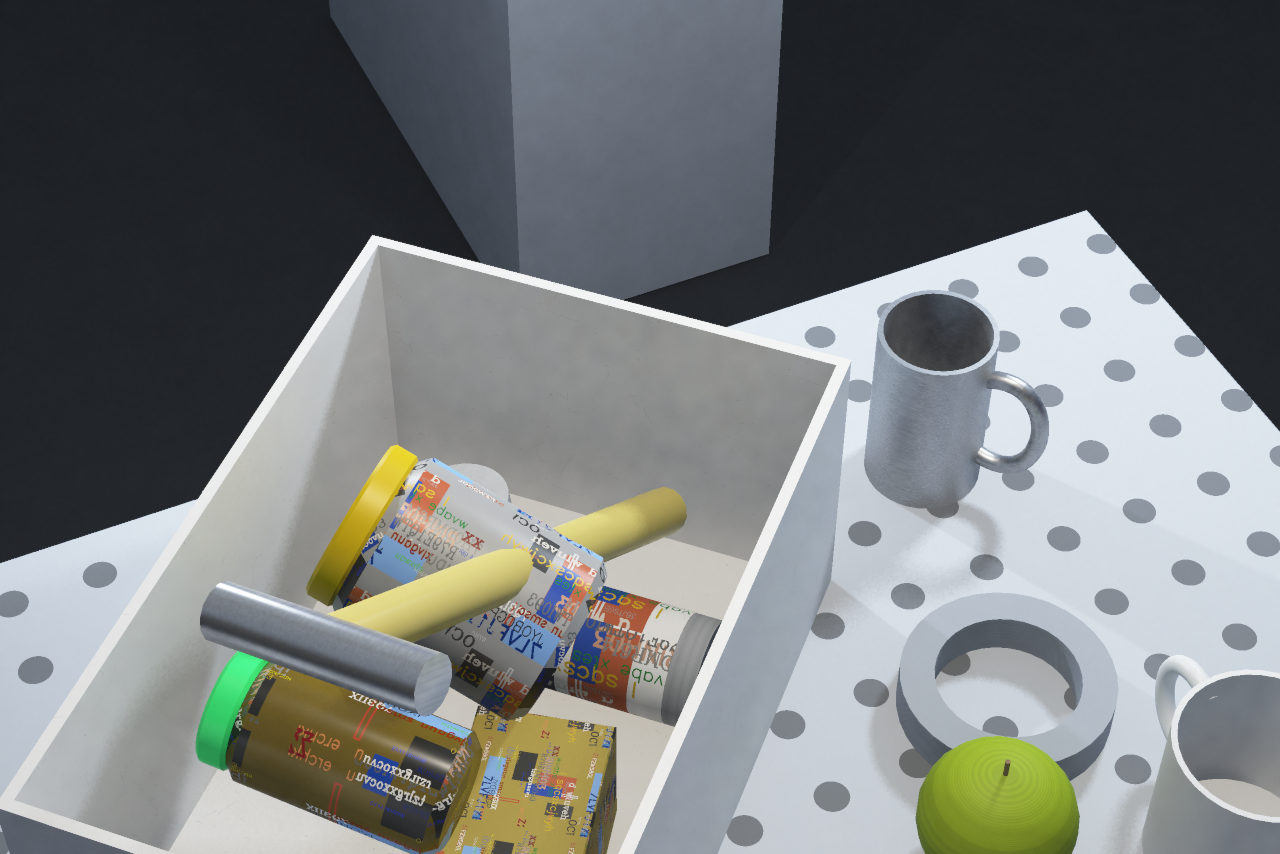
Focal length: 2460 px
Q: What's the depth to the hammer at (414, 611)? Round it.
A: roughly 1.1 m
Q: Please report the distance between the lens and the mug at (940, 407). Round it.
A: roughly 1.3 m
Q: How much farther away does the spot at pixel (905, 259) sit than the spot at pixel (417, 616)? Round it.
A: roughly 1.7 m
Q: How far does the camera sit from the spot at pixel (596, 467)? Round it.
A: roughly 1.3 m
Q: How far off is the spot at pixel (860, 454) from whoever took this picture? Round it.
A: roughly 1.4 m
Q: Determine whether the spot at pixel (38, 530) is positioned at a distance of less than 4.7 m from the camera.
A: yes
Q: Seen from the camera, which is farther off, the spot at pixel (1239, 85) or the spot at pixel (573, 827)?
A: the spot at pixel (1239, 85)
